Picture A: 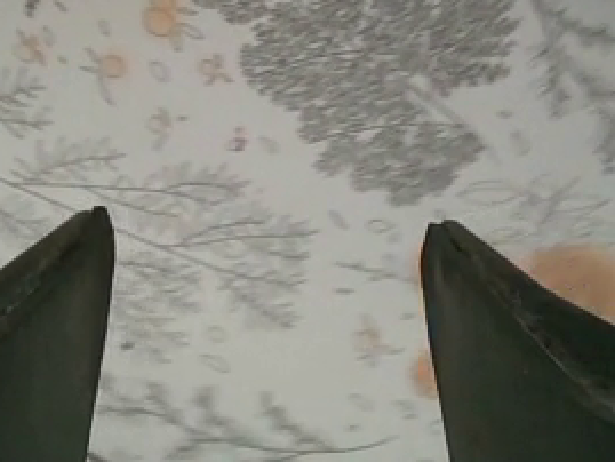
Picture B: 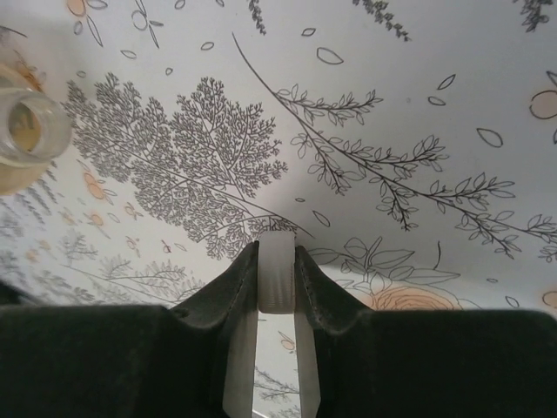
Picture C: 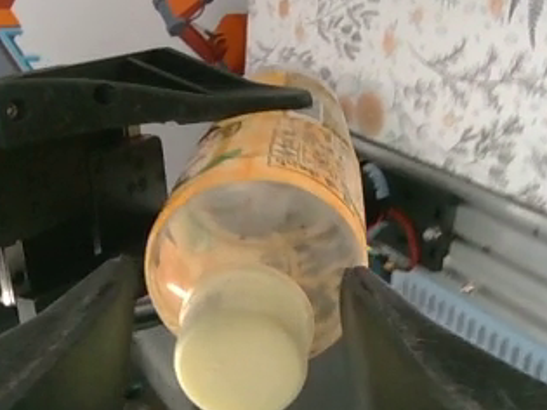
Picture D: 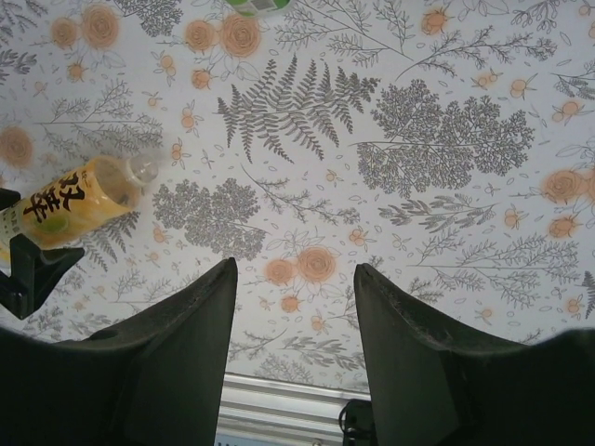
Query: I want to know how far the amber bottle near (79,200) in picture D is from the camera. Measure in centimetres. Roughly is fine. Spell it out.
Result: thirty-five centimetres
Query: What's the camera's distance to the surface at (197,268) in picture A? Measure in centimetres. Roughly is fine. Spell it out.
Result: thirty-four centimetres
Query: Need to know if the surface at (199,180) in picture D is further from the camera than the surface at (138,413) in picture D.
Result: yes
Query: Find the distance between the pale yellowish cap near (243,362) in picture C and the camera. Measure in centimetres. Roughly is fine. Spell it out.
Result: fifteen centimetres
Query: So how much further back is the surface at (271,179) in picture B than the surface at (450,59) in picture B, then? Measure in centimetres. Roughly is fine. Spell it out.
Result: five centimetres
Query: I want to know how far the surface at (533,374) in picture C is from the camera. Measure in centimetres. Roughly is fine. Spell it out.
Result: fifty centimetres
